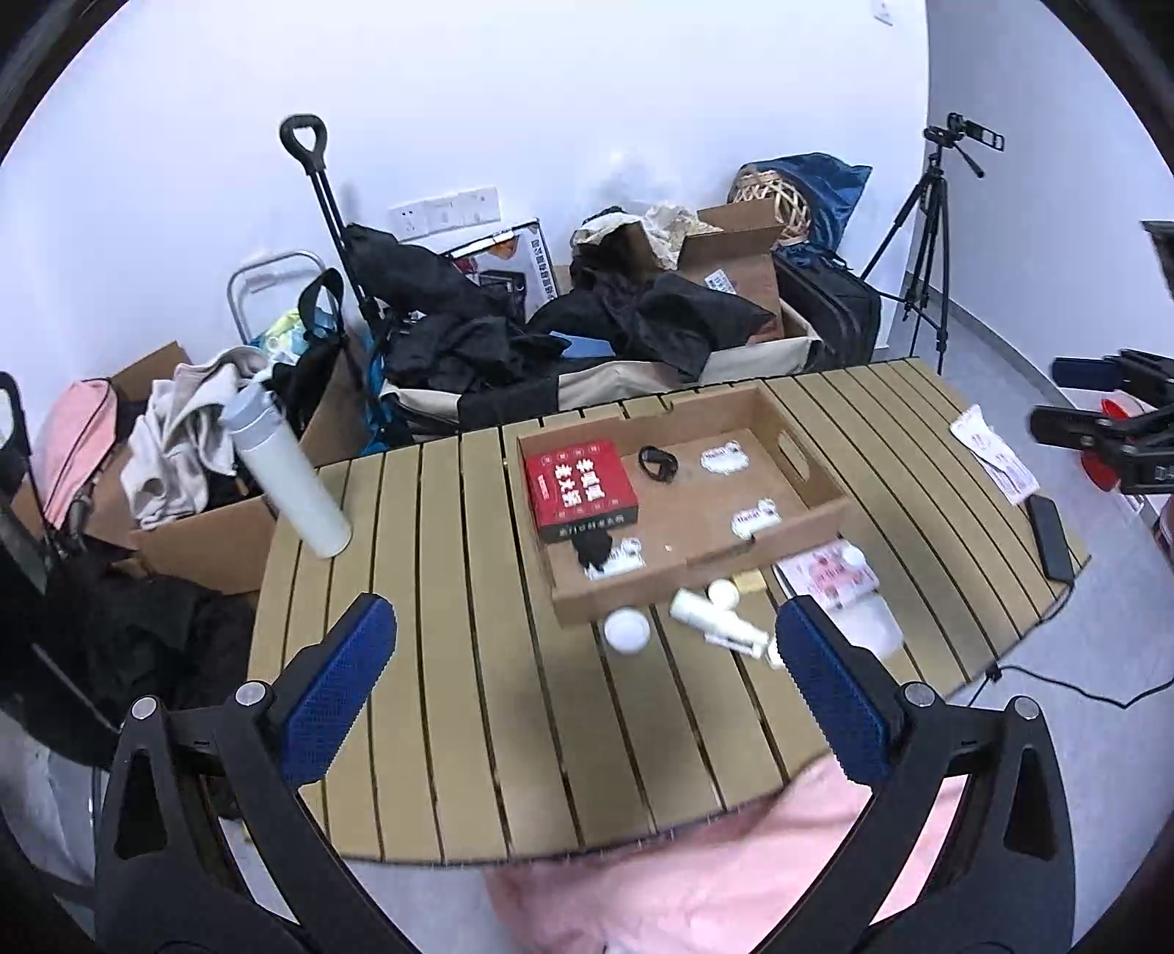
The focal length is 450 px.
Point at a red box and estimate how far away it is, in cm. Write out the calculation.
Position in the image: (580, 485)
Endpoints: (531, 501), (629, 477)
Span in pixels = √((629 - 531)² + (501 - 477)²) = 101 px
True span ≈ 10.7 cm
Distance from the camera = focal length × true span / span in pixels = 450 × 10.7 / 101 = 47.7 cm
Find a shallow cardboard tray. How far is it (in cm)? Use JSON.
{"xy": [817, 475], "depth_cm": 44.3}
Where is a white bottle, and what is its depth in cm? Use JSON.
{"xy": [290, 470], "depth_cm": 39.6}
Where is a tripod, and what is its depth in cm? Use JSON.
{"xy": [932, 243], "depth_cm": 85.6}
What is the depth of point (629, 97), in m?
0.74
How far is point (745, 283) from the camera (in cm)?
75.0
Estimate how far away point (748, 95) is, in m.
0.75
